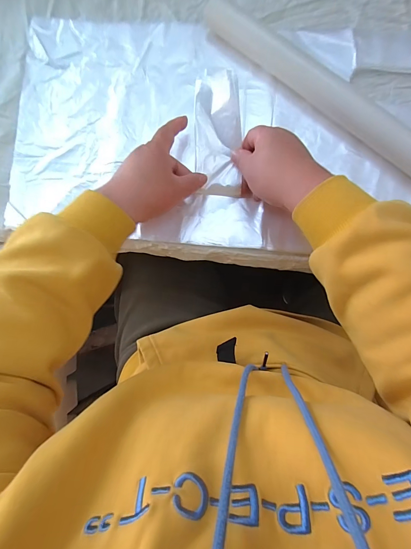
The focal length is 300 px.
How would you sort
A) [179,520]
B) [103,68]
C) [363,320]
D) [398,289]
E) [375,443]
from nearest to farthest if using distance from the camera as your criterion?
[179,520], [375,443], [398,289], [363,320], [103,68]

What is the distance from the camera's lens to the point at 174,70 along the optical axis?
0.415 metres

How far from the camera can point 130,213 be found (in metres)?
0.312

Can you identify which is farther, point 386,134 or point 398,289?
point 386,134

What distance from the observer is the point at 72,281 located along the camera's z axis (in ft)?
0.871

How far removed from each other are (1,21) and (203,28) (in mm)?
287

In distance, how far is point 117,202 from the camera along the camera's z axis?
0.980ft

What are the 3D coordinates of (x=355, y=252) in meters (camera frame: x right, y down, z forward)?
(0.125, -0.018, 0.251)

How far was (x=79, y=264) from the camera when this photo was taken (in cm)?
26.8

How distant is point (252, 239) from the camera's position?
37.9 centimetres

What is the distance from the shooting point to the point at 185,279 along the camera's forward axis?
53.6cm

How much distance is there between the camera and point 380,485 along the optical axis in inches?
6.46

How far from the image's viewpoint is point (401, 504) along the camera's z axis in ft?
0.501

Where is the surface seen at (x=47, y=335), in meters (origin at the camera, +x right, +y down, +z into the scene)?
(-0.141, 0.054, 0.265)

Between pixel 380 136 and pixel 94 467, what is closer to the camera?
pixel 94 467

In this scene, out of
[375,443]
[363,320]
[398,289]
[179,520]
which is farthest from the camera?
[363,320]

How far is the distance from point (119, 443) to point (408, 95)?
516mm

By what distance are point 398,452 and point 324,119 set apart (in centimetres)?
37.8

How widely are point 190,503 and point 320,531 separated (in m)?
0.073

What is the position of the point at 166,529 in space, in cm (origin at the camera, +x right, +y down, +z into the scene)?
(-2.0, 13.0, 14.9)

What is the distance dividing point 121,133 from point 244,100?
0.169m

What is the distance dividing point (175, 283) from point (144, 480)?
370 millimetres

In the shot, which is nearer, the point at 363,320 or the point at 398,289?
the point at 398,289
